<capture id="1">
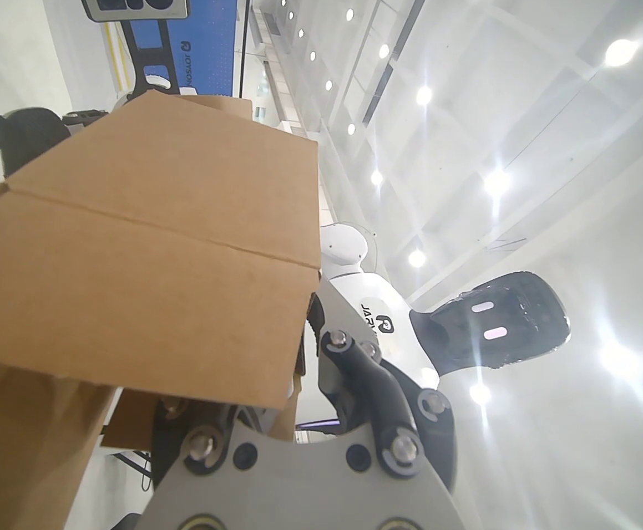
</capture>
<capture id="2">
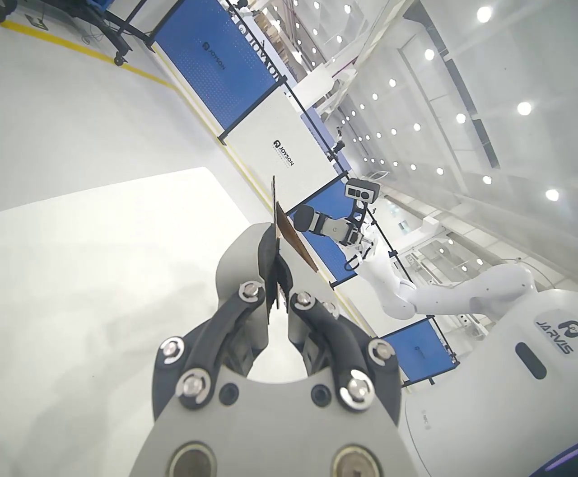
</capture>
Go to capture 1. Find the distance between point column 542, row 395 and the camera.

Roughly 11.0 ft.

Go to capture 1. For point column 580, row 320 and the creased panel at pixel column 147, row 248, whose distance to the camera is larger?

I'd go with point column 580, row 320.

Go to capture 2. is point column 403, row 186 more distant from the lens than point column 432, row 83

Yes.

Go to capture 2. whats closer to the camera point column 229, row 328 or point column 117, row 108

Point column 229, row 328 is in front.

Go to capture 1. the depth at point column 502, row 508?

Depth: 11.5 ft.

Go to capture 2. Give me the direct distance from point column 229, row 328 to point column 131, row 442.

roughly 0.9 ft

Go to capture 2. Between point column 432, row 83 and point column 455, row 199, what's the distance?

Around 10.3 ft, point to point.

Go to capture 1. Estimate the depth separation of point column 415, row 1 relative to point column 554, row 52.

It's 3.2 ft deeper.

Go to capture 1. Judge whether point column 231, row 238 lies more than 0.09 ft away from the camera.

Yes.

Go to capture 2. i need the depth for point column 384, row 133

22.2 ft or so.

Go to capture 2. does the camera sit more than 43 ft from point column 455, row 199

No.

